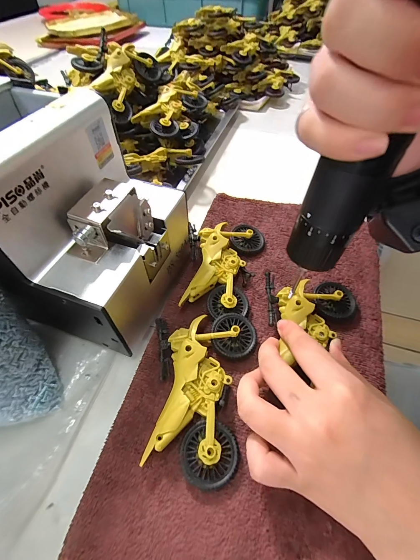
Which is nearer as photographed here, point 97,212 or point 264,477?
point 264,477

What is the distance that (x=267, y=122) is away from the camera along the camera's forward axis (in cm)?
50.0

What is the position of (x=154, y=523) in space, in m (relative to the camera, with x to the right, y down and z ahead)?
(-0.033, 0.145, 0.160)

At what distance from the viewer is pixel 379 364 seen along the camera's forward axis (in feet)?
0.713

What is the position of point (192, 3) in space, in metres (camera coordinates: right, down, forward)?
(-0.050, -0.803, 0.779)

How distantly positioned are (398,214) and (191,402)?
175mm

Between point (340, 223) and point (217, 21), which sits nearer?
point (340, 223)

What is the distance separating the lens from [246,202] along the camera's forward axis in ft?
1.105

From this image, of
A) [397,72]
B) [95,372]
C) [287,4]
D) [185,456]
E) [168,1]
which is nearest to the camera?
[397,72]

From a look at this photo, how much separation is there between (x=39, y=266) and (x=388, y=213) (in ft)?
0.737

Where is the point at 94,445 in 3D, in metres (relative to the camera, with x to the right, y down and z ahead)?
(-0.080, 0.114, 0.185)

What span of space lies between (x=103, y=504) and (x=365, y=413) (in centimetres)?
16.1

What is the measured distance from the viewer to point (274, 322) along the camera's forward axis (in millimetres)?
224

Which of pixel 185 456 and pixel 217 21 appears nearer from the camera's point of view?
pixel 185 456

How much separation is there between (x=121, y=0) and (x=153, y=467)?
1.189 m

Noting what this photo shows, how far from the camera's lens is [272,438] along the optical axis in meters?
0.154

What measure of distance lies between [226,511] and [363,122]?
21.6 cm

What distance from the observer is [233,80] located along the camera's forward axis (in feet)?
1.669

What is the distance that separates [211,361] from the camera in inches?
8.05

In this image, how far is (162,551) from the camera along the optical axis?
0.153 meters

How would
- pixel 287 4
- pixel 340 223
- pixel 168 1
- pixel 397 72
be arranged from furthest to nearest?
pixel 168 1 → pixel 287 4 → pixel 340 223 → pixel 397 72

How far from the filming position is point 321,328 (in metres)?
0.220
